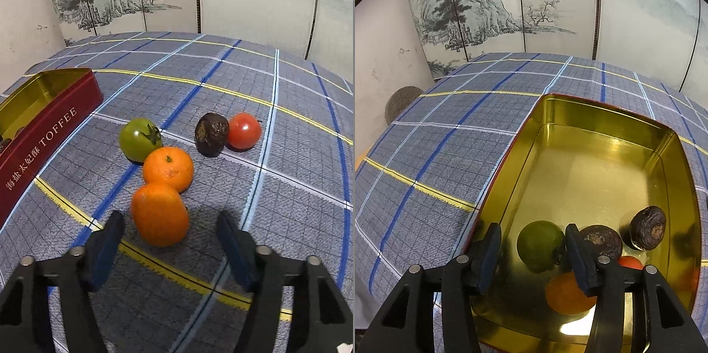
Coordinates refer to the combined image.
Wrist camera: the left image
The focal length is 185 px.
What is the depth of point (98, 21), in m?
1.008
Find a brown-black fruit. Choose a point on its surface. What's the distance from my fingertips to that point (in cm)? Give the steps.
Where the fingertips would meet: pixel (170, 216), depth ≈ 12.9 cm
Brown-black fruit: pixel (210, 135), depth ≈ 14.3 cm
Ahead = object depth − fingertip depth = 14.3 − 12.9 = 1.4 cm
Right of the fingertips ≈ 3.2 cm
Down from the fingertips ≈ -6.2 cm
Distance = √(ahead² + right² + down²) = √(1.4² + 3.2² + (-6.2)²) = 7.1 cm
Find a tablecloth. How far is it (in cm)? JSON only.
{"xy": [231, 77], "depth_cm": 24.8}
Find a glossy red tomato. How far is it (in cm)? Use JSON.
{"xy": [244, 131], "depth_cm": 14.5}
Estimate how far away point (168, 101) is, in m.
0.215
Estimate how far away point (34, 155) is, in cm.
15.9
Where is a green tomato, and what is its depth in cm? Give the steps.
Pixel: (138, 140)
Edge pixels: (123, 153), (155, 125)
Apparent size = √((155 − 123)² + (153 − 125)²) = 43 px
True size ≈ 3.6 cm
Distance from the camera = focal length × true size ÷ apparent size = 185 × 3.6 ÷ 43 = 15.5 cm
